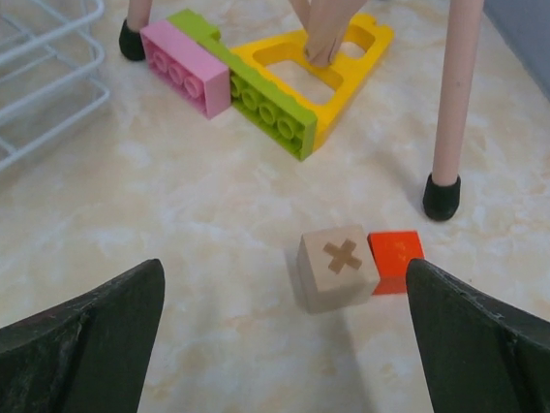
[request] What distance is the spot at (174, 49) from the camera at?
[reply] 26.3 cm.
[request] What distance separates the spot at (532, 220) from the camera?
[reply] 24.3 cm.
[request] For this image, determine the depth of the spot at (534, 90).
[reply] 30.8 cm.
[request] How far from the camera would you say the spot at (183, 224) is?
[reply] 23.2 cm.
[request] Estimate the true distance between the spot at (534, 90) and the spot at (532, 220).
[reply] 12.4 cm.
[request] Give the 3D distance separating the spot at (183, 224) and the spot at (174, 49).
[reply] 11.2 cm.
